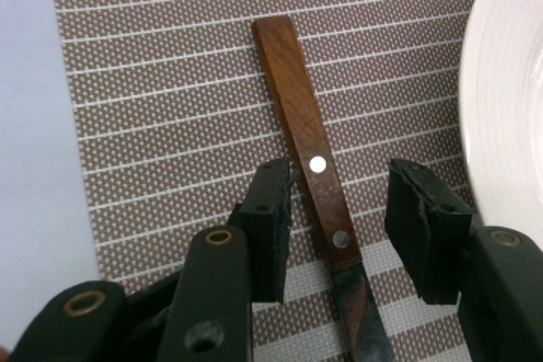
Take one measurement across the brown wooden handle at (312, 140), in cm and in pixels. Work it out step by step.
True size ≈ 1.4 cm
Endpoints: (290, 147), (326, 136)
Size in pixels = √((326 - 290)² + (147 - 136)²) = 38 px
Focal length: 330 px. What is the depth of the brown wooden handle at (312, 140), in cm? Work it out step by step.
Depth = focal length × true size / size in pixels = 330 × 1.4 / 38 = 12.2 cm
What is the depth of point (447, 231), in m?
0.07
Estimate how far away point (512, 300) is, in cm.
5.4
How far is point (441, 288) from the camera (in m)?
0.08
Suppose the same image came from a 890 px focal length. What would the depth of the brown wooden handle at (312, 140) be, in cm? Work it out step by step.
Depth = focal length × true size / size in pixels = 890 × 1.4 / 38 = 32.8 cm
